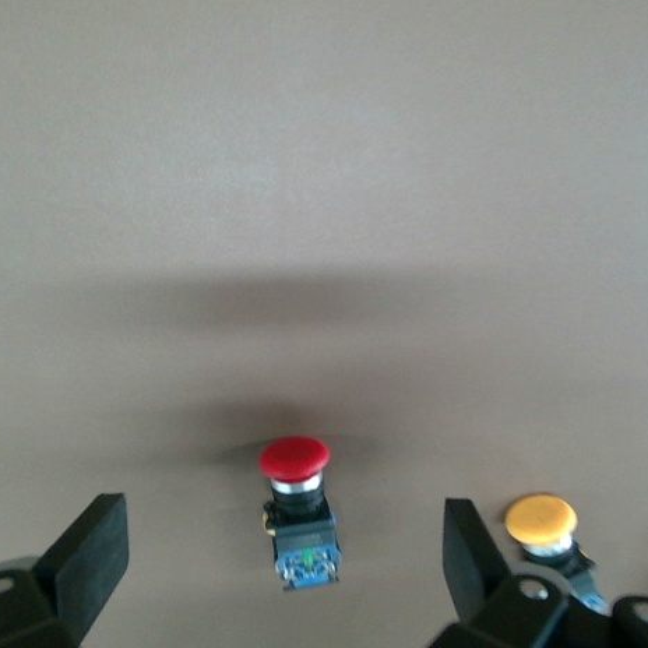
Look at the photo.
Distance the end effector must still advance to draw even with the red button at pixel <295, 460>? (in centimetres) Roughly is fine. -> 12cm
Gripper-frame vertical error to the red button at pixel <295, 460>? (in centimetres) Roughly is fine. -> 3cm down
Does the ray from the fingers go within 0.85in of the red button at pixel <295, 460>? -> No
